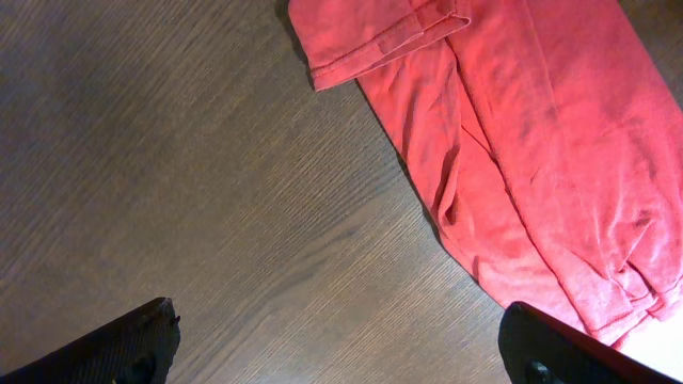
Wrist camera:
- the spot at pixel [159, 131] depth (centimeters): 26.1
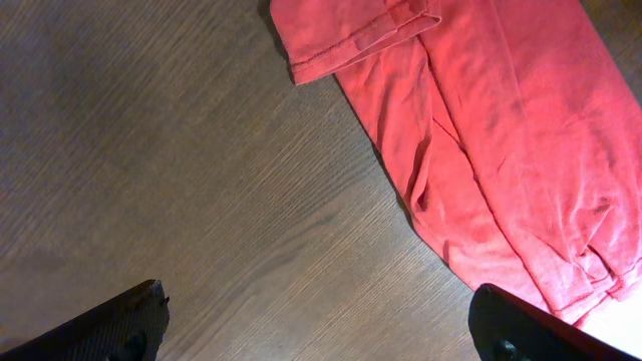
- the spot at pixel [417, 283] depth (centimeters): 30.1
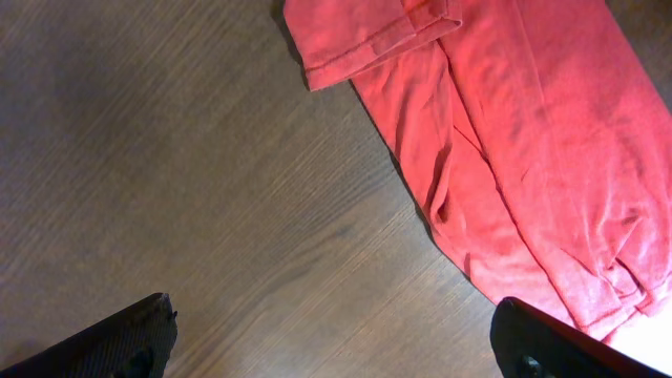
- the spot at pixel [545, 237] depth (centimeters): 28.9
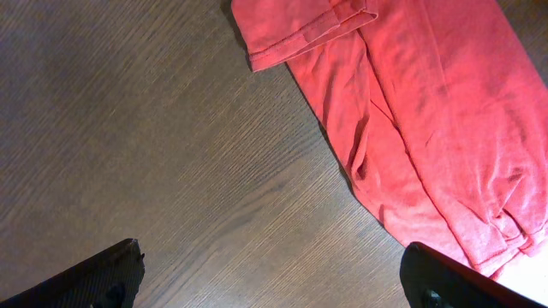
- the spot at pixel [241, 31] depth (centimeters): 24.2
